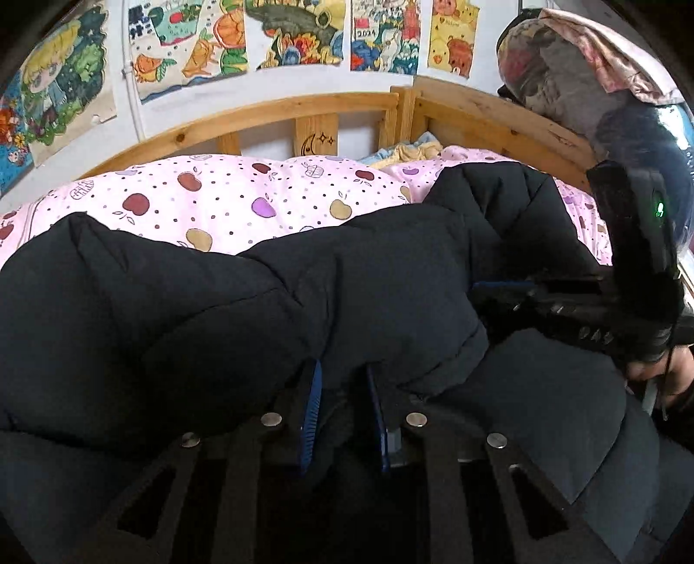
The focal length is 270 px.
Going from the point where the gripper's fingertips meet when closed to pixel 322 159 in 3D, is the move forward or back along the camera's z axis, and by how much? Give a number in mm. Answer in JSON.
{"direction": "forward", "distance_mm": 69}

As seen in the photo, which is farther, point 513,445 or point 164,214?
point 164,214

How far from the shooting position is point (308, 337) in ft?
0.357

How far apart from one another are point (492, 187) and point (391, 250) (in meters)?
0.140

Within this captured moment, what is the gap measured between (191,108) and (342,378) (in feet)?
2.143

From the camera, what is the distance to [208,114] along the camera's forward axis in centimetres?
44.6

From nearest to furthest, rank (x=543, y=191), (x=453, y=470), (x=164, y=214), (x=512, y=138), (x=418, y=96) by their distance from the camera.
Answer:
(x=453, y=470) → (x=164, y=214) → (x=543, y=191) → (x=512, y=138) → (x=418, y=96)

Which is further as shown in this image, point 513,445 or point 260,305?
point 260,305

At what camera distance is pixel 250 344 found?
0.097 metres

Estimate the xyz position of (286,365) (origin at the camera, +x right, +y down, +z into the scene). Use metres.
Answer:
(-0.023, 0.026, 0.105)

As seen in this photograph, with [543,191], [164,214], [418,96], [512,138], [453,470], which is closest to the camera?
[453,470]

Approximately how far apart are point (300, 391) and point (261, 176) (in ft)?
0.507

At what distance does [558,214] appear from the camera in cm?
16.9

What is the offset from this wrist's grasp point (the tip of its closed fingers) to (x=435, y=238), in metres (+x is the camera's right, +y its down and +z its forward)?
(0.053, -0.071, 0.015)

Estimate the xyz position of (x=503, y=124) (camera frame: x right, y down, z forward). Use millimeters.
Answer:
(376, -415, 442)

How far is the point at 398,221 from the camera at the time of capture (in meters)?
0.148

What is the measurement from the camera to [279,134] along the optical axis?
560mm

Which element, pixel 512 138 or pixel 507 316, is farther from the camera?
pixel 512 138

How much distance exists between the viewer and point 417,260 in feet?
0.416

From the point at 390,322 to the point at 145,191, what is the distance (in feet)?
0.545

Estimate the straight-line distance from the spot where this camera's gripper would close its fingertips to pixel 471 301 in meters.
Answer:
0.093

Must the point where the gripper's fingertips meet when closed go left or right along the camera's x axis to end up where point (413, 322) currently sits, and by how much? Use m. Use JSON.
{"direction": "right", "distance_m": 0.030}

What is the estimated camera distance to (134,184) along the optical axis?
12.4cm

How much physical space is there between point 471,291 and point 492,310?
1.9 cm

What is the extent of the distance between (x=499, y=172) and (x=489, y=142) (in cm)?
46.5

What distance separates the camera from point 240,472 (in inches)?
1.94

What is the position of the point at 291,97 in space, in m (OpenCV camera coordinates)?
(-0.123, -0.482, 0.493)
